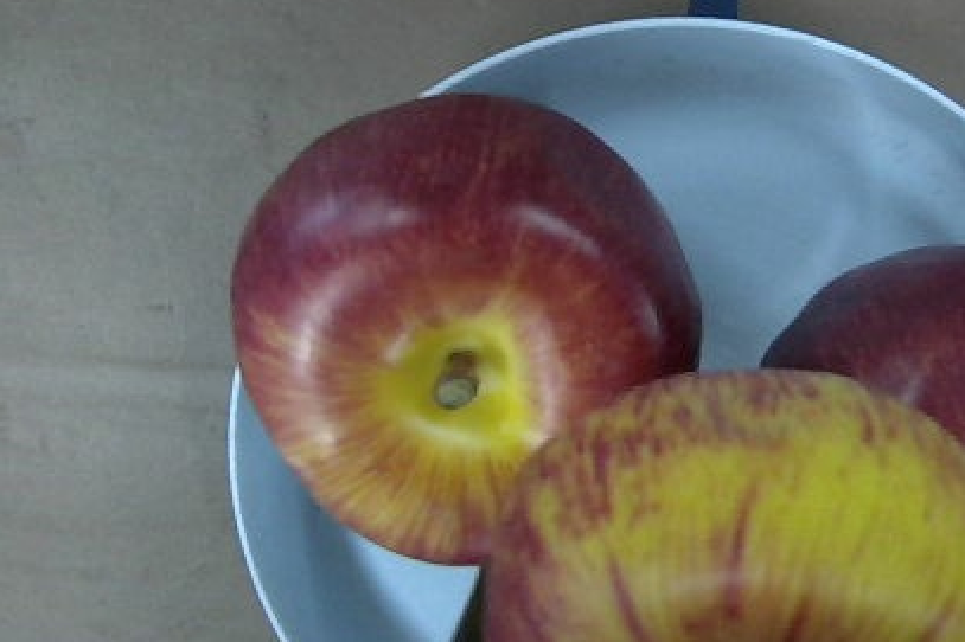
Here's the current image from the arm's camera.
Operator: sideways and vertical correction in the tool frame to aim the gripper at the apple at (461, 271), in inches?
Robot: 1.5 inches to the left and 1.9 inches up
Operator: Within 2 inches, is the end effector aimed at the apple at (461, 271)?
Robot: no
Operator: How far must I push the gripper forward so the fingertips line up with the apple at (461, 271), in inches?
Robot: about 0.2 inches
